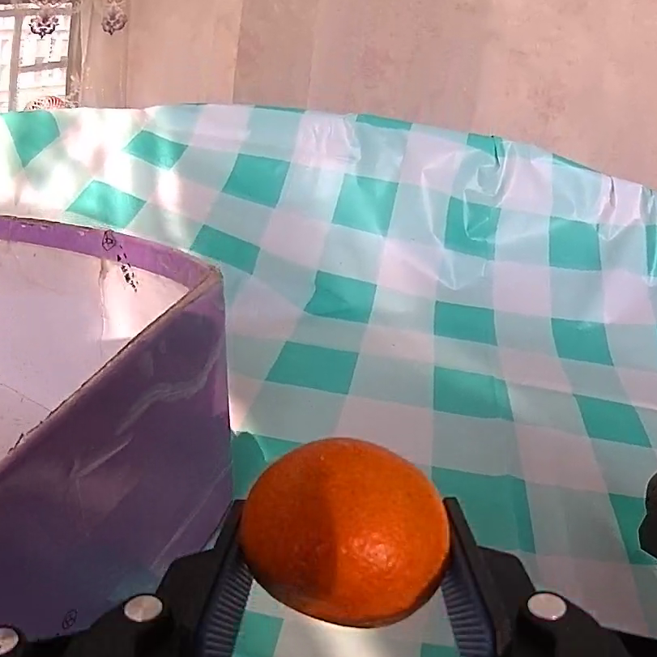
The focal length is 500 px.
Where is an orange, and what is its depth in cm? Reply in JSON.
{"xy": [343, 531], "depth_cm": 9.1}
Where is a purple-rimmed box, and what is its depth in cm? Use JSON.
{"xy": [27, 378], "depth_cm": 26.7}
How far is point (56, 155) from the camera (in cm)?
34.0
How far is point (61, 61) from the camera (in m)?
0.96
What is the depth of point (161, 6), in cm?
76.5
